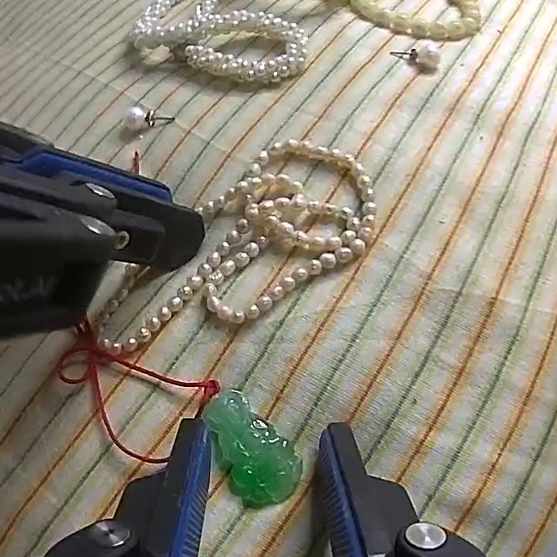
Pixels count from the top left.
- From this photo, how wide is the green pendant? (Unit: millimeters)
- 16 millimetres
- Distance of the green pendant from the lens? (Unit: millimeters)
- 123 millimetres
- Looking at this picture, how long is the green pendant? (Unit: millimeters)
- 30 millimetres
